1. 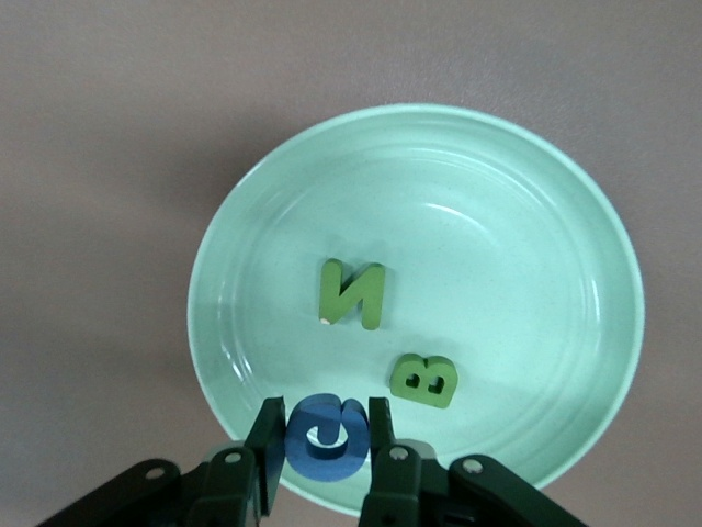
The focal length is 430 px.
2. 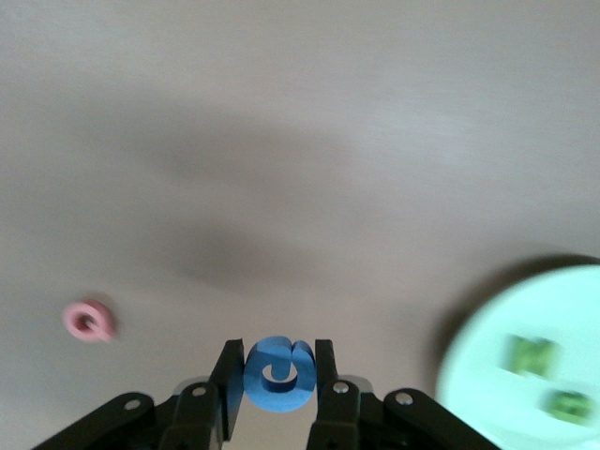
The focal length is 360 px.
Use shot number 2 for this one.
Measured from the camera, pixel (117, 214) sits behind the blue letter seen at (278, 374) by 12 cm.
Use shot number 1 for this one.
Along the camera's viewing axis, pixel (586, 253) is 19 cm out.
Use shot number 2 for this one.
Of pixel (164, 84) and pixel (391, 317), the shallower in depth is pixel (164, 84).
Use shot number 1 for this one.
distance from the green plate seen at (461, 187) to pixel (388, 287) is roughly 6 cm
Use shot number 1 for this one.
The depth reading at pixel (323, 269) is 20 cm.
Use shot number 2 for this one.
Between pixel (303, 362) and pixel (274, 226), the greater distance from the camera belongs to pixel (274, 226).
